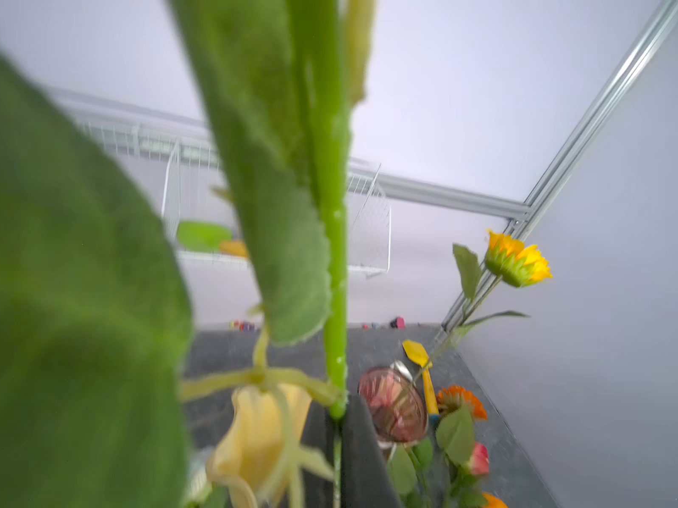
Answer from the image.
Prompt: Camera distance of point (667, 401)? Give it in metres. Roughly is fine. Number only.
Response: 0.49

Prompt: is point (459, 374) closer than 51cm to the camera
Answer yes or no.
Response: No.

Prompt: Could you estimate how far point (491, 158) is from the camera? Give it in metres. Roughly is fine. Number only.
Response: 0.63

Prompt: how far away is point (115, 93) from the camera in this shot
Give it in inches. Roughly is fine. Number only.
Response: 15

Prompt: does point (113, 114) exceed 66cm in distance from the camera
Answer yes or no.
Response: No.

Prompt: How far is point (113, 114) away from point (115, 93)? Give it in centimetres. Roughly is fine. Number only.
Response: 3

